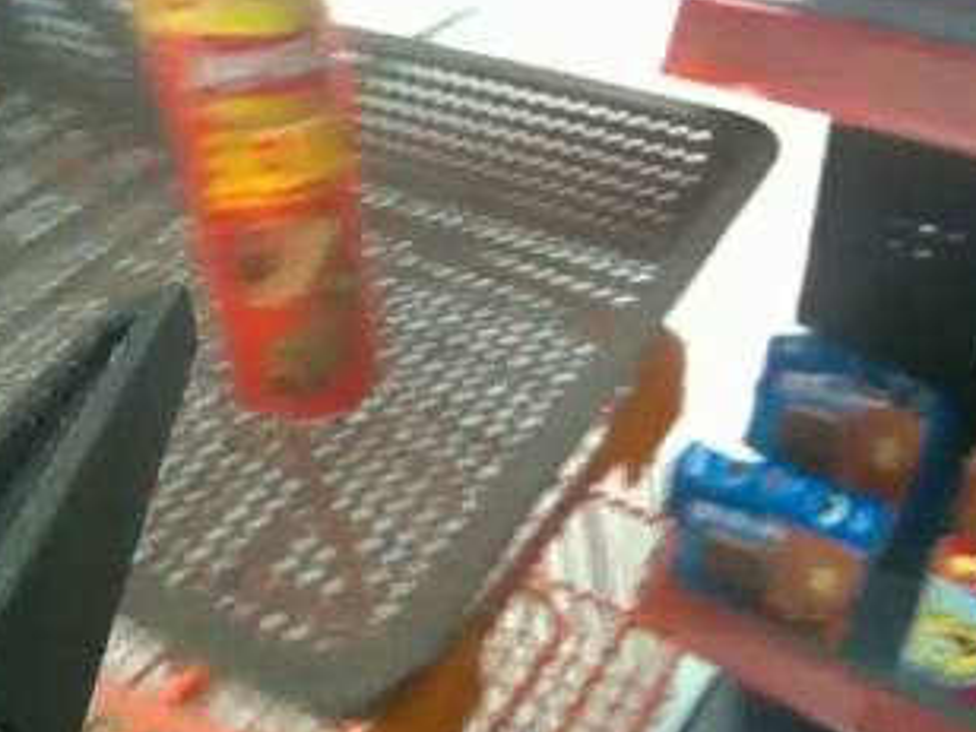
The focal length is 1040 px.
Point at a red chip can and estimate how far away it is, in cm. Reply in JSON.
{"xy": [255, 153], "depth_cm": 34.9}
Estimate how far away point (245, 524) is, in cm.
40.3
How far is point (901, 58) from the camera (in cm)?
42.7
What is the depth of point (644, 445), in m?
0.458
